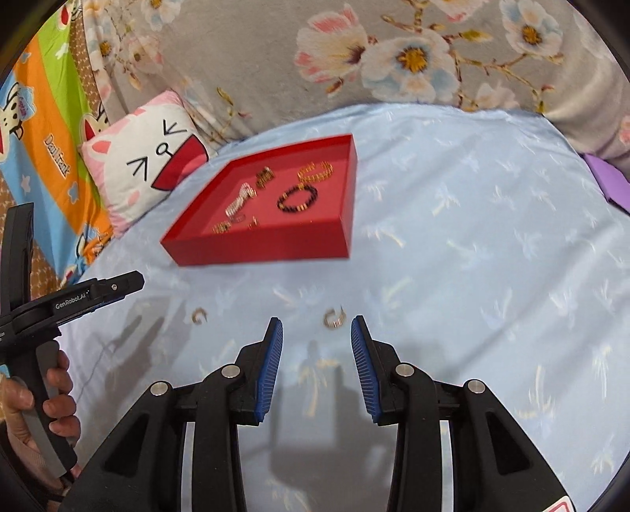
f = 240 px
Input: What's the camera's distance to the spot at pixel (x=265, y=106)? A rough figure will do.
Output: 0.54 metres.
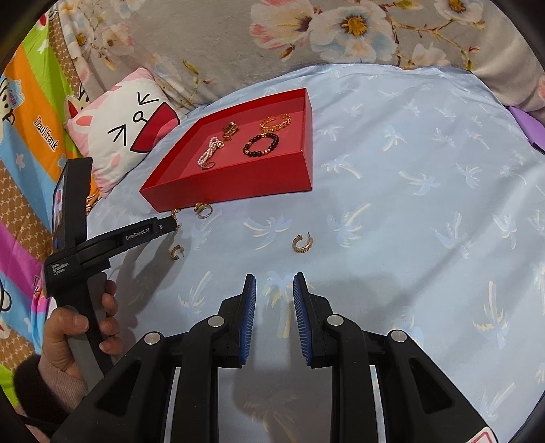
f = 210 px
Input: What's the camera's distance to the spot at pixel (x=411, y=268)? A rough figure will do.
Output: 0.14 metres.
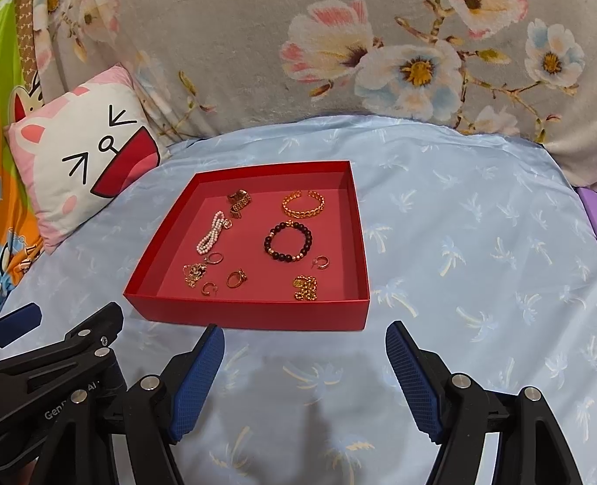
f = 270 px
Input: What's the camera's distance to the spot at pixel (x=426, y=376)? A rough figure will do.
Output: 0.07 metres.
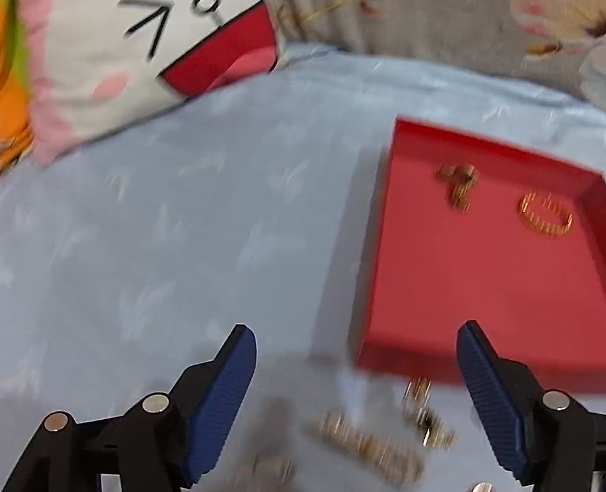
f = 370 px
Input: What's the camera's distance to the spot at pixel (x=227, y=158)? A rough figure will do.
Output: 0.36 metres.
